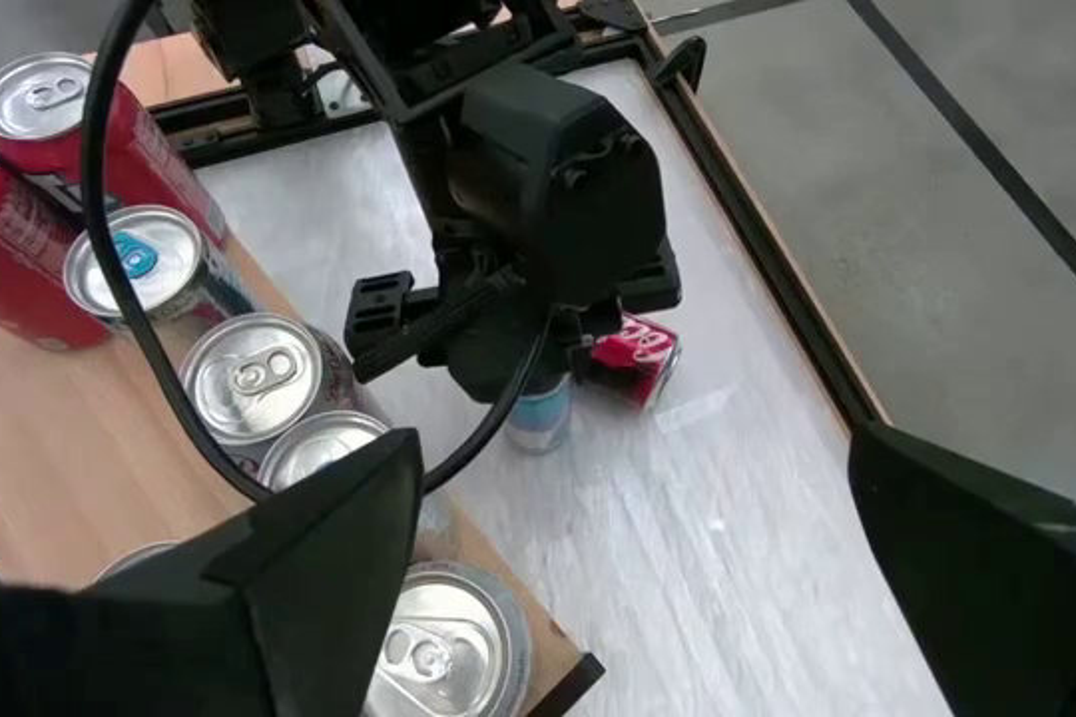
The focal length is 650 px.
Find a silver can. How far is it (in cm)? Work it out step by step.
Location: (268, 375)
Edge pixels: (206, 421), (329, 340)
Size in pixels = sqrt((329 - 206)**2 + (421 - 340)**2) = 147 px
Physical size ~ 5.3 cm
Distance = focal length * physical size / size in pixels = 650 * 5.3 / 147 = 23.4 cm
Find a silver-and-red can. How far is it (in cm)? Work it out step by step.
Location: (636, 355)
Edge pixels: (615, 393), (651, 324)
Size in pixels = sqrt((651 - 615)**2 + (393 - 324)**2) = 78 px
Physical size ~ 5.9 cm
Distance = focal length * physical size / size in pixels = 650 * 5.9 / 78 = 49.2 cm
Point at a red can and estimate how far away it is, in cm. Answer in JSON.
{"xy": [6, 238], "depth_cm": 29.8}
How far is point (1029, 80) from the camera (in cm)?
194.2
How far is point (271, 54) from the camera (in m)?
0.542
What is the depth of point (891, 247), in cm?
165.2
